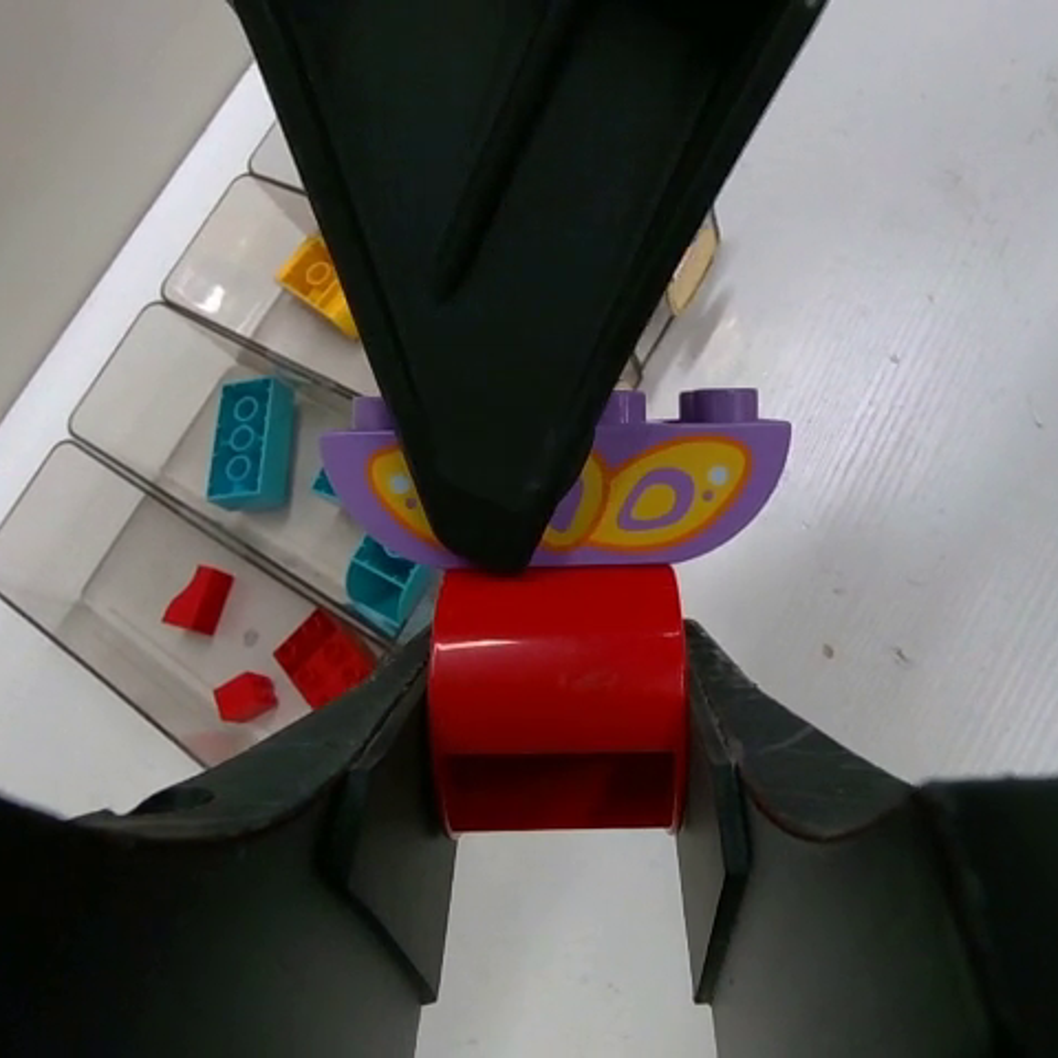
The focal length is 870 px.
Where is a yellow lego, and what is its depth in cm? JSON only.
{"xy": [311, 276], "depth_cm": 44.4}
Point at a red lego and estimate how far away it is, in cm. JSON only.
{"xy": [192, 611], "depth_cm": 41.0}
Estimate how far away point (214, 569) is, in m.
0.42
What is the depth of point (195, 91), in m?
0.53
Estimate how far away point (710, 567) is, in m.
0.36
